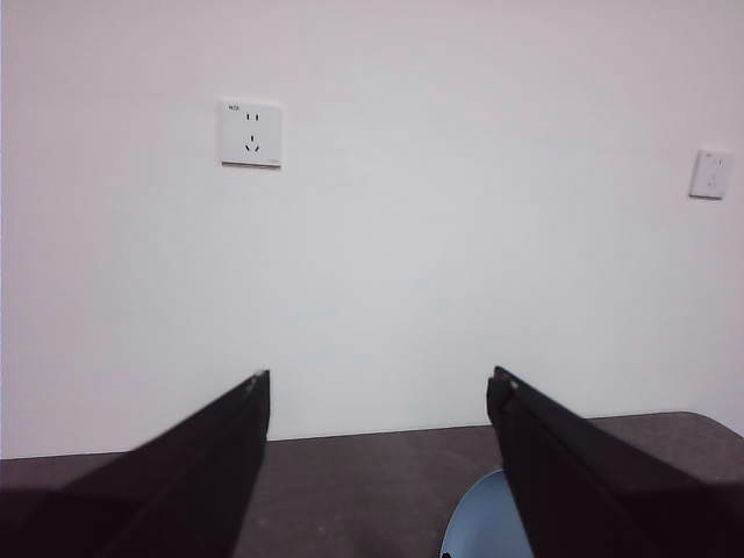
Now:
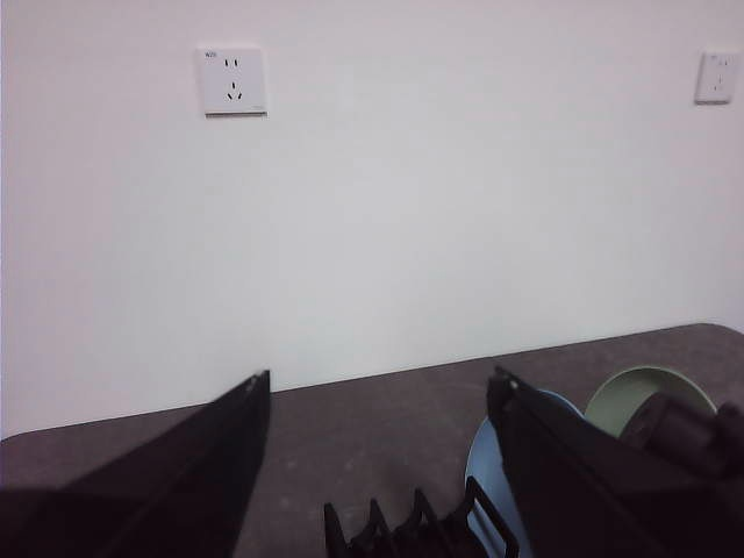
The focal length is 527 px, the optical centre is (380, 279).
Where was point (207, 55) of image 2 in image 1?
[230, 107]
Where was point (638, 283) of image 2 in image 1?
[625, 365]
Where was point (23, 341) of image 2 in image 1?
[6, 366]
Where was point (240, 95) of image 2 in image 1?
[257, 148]
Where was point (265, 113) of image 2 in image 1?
[280, 167]
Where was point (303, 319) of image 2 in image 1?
[291, 370]
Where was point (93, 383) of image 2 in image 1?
[69, 415]
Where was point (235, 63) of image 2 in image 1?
[256, 118]
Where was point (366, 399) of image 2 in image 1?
[346, 459]
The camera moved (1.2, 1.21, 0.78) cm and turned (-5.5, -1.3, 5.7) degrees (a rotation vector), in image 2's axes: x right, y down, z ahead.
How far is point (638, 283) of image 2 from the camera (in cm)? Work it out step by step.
Match in image 1: (625, 365)
Lens distortion: small
Corrected for the turn = (625, 365) rotated by (5.5, 1.3, -5.7) degrees = (642, 289)
Parallax in y = 289 - 283 = 6 px, too small to triangulate
Depth by eye ≈ 103.9 cm
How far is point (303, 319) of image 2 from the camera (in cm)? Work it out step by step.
Match in image 1: (291, 370)
Lens distortion: small
Corrected for the turn = (291, 370) rotated by (5.5, 1.3, -5.7) degrees = (311, 326)
Parallax in x = 311 - 303 = 8 px, too small to triangulate
Depth by eye ≈ 88.8 cm
